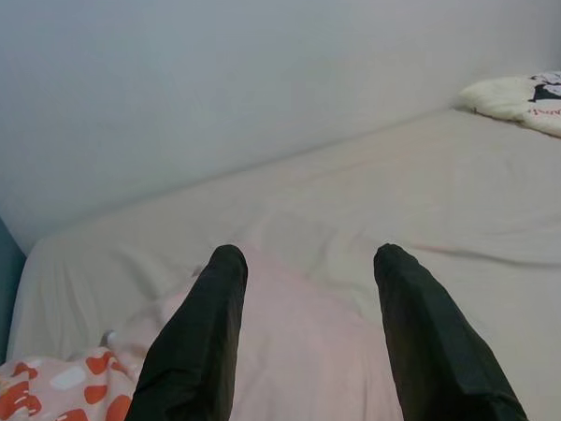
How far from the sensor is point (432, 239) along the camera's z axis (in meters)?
0.717

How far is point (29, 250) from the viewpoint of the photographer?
863 mm

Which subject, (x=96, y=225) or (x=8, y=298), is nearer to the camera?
(x=8, y=298)

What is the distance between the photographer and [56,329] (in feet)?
2.078

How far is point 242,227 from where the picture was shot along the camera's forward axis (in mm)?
810

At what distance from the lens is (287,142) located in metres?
1.049

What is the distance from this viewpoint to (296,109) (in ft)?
3.336

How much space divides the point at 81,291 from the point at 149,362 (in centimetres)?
73.9

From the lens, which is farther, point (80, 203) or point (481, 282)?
point (80, 203)

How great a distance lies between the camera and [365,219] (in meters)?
0.792

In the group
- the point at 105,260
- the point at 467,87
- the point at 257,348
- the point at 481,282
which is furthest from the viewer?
the point at 467,87

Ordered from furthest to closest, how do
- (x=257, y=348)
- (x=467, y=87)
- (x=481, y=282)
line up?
(x=467, y=87)
(x=481, y=282)
(x=257, y=348)

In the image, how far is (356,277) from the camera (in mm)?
649

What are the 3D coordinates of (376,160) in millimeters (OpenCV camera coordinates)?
(249, -130, 995)

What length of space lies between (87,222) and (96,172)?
12.3 cm

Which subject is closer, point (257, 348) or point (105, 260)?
point (257, 348)

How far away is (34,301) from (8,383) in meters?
0.429

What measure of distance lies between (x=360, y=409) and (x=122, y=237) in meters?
0.647

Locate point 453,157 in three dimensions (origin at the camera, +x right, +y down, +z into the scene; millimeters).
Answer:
(441, -134, 968)

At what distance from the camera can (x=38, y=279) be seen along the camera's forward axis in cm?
74.8

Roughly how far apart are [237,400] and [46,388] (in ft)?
0.557

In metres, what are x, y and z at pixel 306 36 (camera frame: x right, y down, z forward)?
(0.063, -0.428, 0.937)

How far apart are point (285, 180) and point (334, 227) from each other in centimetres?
22.9
